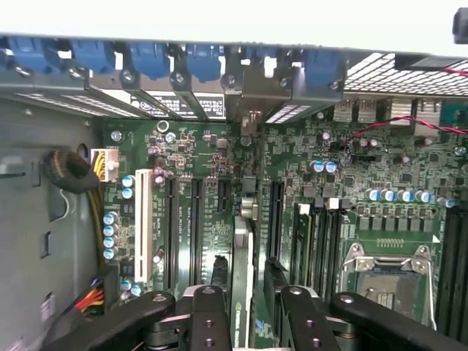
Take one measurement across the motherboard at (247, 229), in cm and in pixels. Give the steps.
Real size: about 27.1 cm
Edges: (104, 239), (444, 216)
Size in pixels = sqrt((444 - 104)^2 + (239 - 216)^2) = 341 px
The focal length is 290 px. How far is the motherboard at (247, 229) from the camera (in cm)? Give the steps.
Depth = focal length * real size / size in pixels = 290 * 27.1 / 341 = 23.0 cm
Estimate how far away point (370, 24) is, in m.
0.07
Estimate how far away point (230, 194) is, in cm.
22.6
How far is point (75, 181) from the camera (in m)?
0.17
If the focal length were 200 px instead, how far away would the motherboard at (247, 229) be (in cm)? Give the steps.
Depth = focal length * real size / size in pixels = 200 * 27.1 / 341 = 15.9 cm
